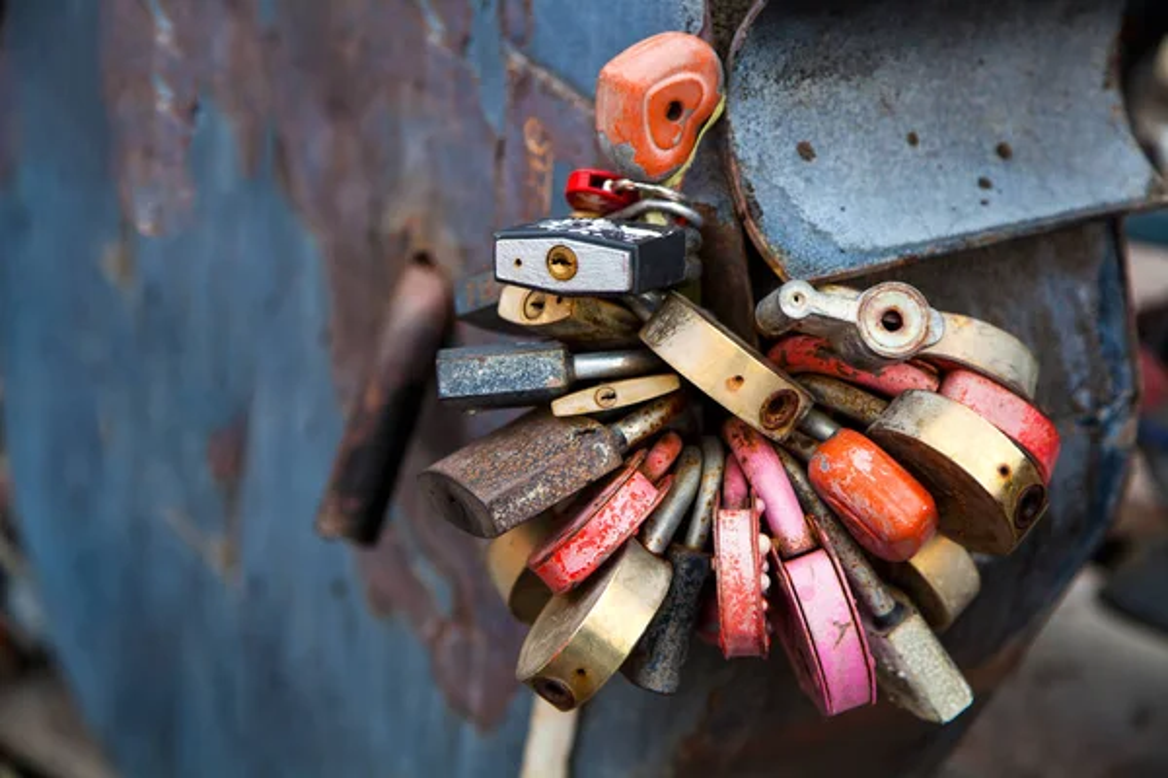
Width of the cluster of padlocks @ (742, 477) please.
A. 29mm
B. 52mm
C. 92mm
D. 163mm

D.

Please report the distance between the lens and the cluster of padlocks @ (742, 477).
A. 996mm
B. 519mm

B.

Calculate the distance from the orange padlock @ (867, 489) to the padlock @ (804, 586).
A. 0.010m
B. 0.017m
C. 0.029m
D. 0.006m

C.

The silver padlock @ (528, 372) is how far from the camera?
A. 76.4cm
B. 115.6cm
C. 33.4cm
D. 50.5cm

D.

